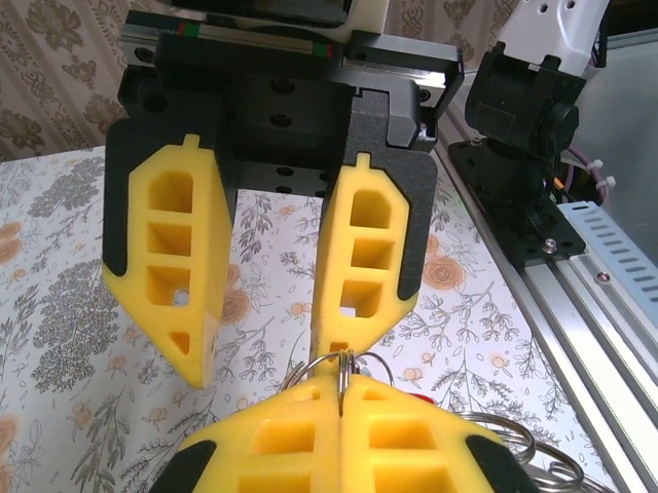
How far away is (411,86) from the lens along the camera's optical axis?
109mm

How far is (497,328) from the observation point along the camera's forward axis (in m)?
0.33

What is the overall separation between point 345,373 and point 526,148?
1.056ft

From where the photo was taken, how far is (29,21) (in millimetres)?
532

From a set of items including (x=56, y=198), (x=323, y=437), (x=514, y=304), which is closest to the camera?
(x=323, y=437)

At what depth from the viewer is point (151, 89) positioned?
10.4 centimetres

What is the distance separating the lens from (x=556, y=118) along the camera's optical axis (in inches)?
12.53

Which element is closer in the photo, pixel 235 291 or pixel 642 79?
pixel 235 291

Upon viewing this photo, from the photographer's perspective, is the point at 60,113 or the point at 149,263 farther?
the point at 60,113

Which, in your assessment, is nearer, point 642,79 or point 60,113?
point 642,79

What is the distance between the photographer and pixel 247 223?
454 millimetres

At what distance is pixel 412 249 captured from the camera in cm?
10.7

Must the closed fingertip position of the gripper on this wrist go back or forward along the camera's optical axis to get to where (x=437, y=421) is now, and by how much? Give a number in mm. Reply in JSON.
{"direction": "back", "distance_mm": 25}

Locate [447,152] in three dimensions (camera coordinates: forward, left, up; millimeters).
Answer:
(501, -145, 119)

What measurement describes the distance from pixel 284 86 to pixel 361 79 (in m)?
0.02

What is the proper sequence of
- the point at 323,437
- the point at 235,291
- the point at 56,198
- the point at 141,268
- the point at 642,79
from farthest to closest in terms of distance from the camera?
the point at 642,79, the point at 56,198, the point at 235,291, the point at 141,268, the point at 323,437

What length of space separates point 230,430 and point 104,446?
0.30 meters

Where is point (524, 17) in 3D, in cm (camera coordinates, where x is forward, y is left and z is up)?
(31.2, -15.1, 18.1)

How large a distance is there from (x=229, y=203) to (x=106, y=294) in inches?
13.25

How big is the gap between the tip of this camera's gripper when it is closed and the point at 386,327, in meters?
0.02

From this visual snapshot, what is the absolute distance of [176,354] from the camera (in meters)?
0.10

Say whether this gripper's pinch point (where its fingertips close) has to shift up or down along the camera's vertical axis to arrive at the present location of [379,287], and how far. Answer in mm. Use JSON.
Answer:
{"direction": "up", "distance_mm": 24}

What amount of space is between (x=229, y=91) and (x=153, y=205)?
0.04 meters

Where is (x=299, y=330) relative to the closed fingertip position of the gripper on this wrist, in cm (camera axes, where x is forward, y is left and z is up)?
(25.8, 3.1, -3.8)

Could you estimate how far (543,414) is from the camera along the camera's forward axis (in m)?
0.28

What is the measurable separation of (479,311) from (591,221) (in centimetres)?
16.8

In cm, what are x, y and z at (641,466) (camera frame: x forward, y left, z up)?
(25.4, -19.7, -14.0)
